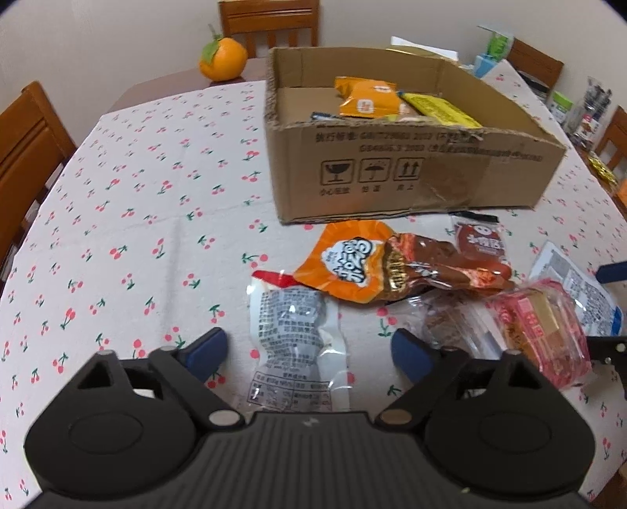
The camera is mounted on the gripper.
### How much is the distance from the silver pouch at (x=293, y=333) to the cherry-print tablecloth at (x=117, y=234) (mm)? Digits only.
170

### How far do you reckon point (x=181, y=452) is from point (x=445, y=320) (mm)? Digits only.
152

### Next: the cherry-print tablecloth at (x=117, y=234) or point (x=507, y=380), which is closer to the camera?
point (x=507, y=380)

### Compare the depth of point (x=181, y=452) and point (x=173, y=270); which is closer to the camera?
point (x=181, y=452)

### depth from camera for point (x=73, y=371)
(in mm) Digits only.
133

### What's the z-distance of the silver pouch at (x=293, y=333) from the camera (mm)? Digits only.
148

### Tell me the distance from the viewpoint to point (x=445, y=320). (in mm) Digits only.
156

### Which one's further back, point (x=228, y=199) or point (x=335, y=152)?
point (x=228, y=199)

